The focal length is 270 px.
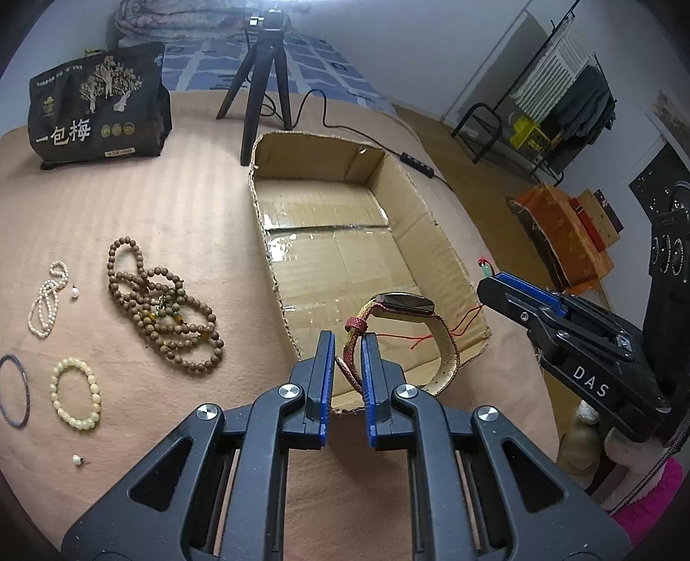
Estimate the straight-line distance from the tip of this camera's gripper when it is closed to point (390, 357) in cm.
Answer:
11.2

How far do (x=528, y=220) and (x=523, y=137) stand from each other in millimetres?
768

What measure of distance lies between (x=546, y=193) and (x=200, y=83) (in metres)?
1.68

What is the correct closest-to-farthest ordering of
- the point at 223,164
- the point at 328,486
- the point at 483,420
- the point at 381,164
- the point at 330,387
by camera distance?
the point at 483,420
the point at 330,387
the point at 328,486
the point at 223,164
the point at 381,164

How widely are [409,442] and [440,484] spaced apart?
2.3cm

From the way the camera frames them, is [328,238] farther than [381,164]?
No

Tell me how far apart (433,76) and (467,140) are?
1.948 feet

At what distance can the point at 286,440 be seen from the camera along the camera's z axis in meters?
0.07

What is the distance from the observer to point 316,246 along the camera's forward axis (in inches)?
10.33

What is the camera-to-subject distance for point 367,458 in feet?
0.58

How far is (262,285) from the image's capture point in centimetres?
22.4

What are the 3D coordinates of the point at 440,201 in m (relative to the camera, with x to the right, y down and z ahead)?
(0.159, -0.120, 0.418)

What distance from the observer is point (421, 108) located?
1.68 m

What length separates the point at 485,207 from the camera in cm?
124.9

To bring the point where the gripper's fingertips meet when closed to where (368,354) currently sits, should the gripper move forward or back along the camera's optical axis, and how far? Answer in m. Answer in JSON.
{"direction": "back", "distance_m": 0.028}

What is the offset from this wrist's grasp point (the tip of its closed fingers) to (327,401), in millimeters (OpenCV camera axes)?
(-6, 5, -54)

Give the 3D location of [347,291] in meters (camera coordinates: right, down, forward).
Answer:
(0.002, 0.017, 0.250)

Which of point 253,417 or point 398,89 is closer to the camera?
point 253,417

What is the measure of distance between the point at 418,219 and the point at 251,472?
0.28 meters

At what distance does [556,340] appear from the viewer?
0.290 feet

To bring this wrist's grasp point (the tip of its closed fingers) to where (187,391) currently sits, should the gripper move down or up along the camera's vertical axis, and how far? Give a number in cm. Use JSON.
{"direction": "down", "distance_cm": 5.2}

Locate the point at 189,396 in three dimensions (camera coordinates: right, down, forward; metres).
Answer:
(-0.115, 0.090, 0.155)

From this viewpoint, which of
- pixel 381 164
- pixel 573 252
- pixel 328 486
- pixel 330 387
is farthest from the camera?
pixel 573 252

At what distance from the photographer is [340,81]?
25.06 inches

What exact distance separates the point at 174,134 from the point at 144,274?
235mm

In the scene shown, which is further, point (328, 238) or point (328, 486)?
point (328, 238)

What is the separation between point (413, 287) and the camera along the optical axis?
0.28 meters
